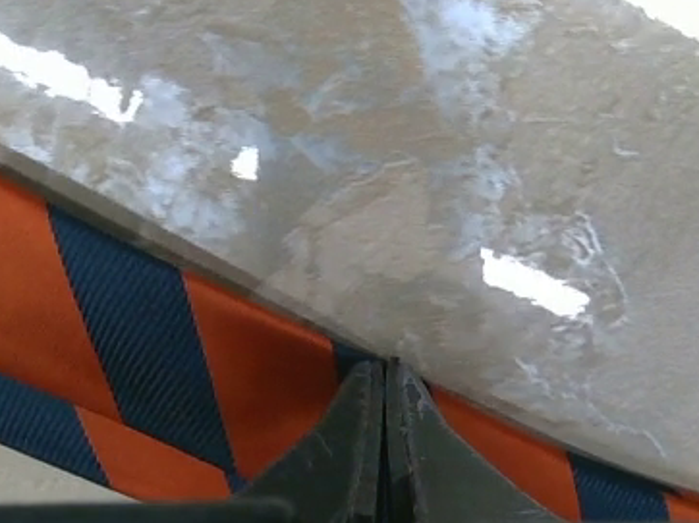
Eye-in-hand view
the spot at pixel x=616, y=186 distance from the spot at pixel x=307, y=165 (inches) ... 2
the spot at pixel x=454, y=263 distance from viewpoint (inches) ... 6
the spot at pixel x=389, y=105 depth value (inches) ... 5
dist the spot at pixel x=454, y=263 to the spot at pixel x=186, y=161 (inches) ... 2
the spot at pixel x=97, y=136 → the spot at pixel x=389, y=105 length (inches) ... 2
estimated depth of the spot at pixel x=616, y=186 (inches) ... 5
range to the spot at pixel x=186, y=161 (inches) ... 5
